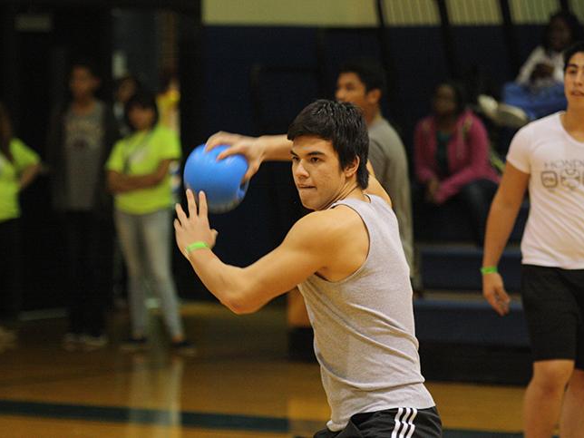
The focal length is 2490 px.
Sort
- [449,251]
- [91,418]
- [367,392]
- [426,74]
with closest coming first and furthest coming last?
1. [367,392]
2. [91,418]
3. [449,251]
4. [426,74]

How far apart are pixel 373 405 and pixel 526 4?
16.0 meters

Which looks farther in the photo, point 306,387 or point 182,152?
point 182,152

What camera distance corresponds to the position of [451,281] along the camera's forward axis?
17622 mm

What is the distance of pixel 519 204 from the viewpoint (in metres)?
10.7

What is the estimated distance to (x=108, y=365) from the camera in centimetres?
1755

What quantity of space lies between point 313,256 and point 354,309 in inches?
9.8

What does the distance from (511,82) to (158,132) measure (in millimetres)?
4026

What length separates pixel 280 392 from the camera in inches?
607

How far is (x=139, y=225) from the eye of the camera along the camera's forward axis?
18.3 meters

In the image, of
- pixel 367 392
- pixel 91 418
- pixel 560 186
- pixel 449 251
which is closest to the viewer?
pixel 367 392

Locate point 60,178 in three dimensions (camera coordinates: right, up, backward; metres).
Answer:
(-1.79, 0.31, -19.24)

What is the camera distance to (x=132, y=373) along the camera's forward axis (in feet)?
55.2

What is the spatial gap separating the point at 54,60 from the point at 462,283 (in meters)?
6.86

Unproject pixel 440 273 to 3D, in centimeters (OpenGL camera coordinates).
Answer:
(105, -39, -1773)

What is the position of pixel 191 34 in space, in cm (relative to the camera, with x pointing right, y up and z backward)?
(-97, 177, -2402)

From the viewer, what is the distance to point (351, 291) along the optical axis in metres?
6.96

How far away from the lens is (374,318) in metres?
7.00

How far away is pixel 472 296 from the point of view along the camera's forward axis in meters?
17.4

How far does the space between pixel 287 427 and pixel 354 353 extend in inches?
244

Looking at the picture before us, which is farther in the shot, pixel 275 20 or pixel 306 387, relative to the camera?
pixel 275 20

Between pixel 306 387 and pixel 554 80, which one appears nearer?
pixel 306 387

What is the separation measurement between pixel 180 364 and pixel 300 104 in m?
6.29
